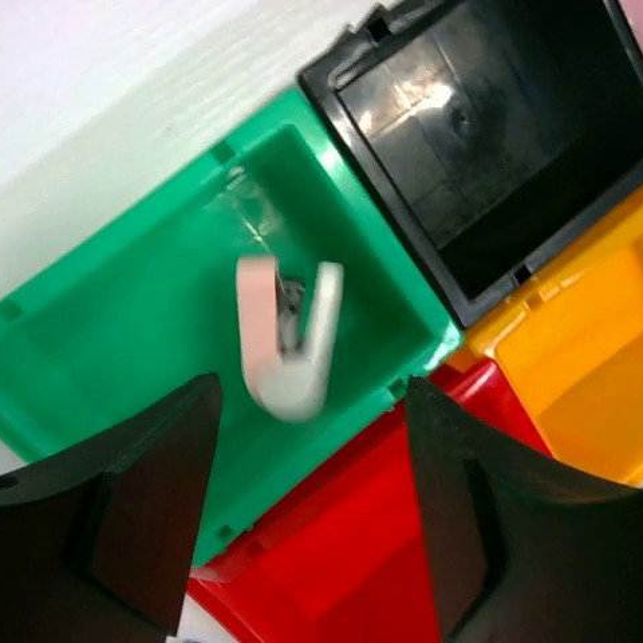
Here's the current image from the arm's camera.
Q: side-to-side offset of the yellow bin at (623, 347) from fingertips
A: 7.6 inches right
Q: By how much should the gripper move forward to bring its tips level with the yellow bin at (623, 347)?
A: About 4.6 inches
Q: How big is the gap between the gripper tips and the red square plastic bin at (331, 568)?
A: About 7.8 inches
